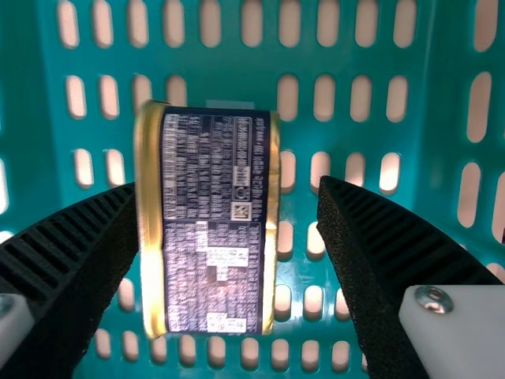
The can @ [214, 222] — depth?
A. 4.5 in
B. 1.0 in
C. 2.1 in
A. 4.5 in
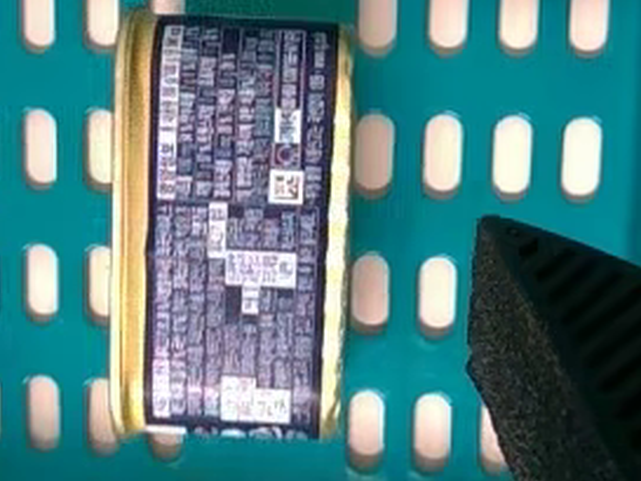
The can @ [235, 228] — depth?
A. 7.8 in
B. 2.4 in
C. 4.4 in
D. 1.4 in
A. 7.8 in
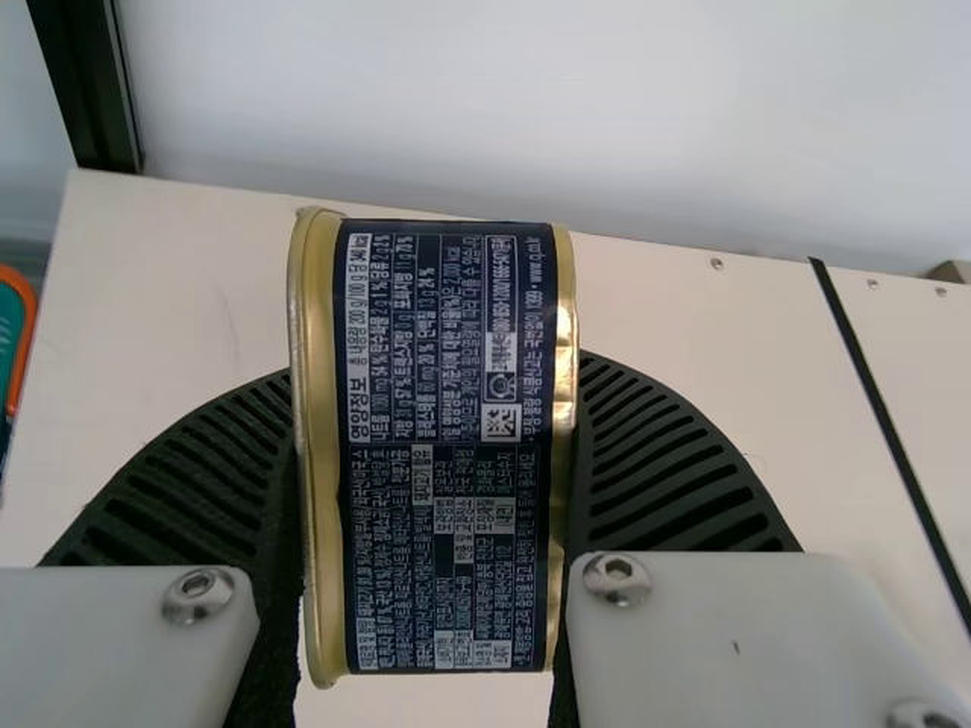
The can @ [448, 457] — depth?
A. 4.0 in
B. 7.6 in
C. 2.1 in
A. 4.0 in
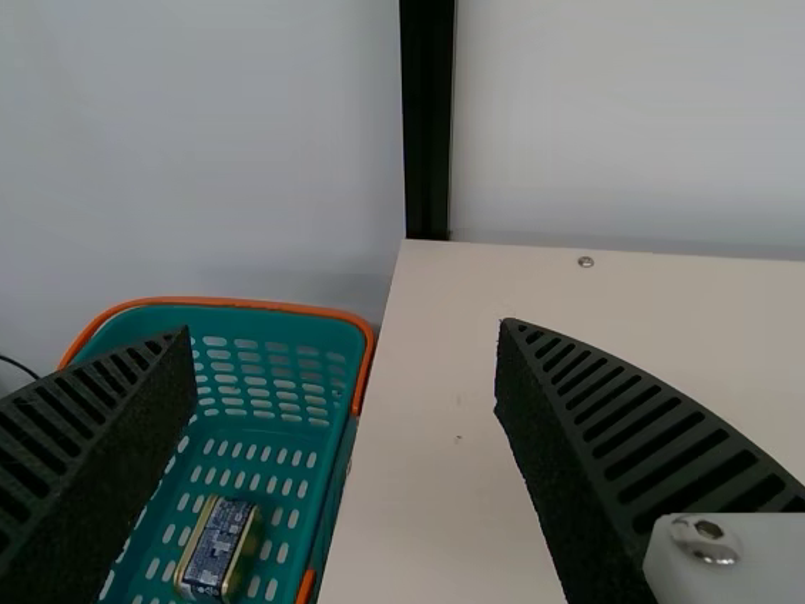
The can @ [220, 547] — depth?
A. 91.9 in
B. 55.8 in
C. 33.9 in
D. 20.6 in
D. 20.6 in
